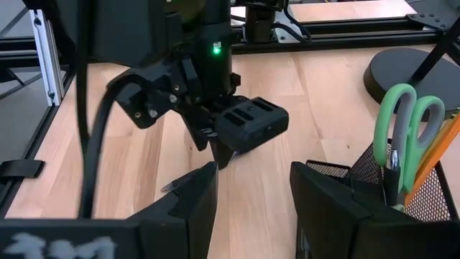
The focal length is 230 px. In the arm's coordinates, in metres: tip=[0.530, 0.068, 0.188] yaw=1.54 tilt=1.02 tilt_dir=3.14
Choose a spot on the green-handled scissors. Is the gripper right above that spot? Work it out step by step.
Green-handled scissors: pixel (411, 144)
Spot straight below the gripper: (249, 251)
Gap right in the picture ≈ 0.143 m
Gap up in the picture ≈ 0.060 m
Picture right, in the arm's axes = (cos(yaw), sin(yaw)) = (cos(1.54), sin(1.54)) = (0.031, 1.000)
Picture up, in the arm's axes = (-sin(yaw), cos(yaw)) = (-1.000, 0.031)
Move = gap right × picture right + gap up × picture up = 0.143 × (0.031, 1.000) + 0.060 × (-1.000, 0.031) = (-0.056, 0.145) m
Goal = tip + move = (0.530, 0.068) + (-0.056, 0.145) = (0.474, 0.213) m
Distance to move = √((-0.056)² + 0.145²) = 0.155 m
Lined up (within 0.02 m)? 0.155 ≥ 0.02, so no
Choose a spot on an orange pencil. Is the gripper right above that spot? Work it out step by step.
Orange pencil: pixel (436, 150)
Spot straight below the gripper: (249, 251)
Gap right in the picture ≈ 0.167 m
Gap up in the picture ≈ 0.058 m
Picture right, in the arm's axes = (cos(yaw), sin(yaw)) = (cos(1.54), sin(1.54)) = (0.031, 1.000)
Picture up, in the arm's axes = (-sin(yaw), cos(yaw)) = (-1.000, 0.031)
Move = gap right × picture right + gap up × picture up = 0.167 × (0.031, 1.000) + 0.058 × (-1.000, 0.031) = (-0.053, 0.169) m
Goal = tip + move = (0.530, 0.068) + (-0.053, 0.169) = (0.477, 0.237) m
Distance to move = √((-0.053)² + 0.169²) = 0.177 m
Lined up (within 0.02 m)? 0.177 ≥ 0.02, so no
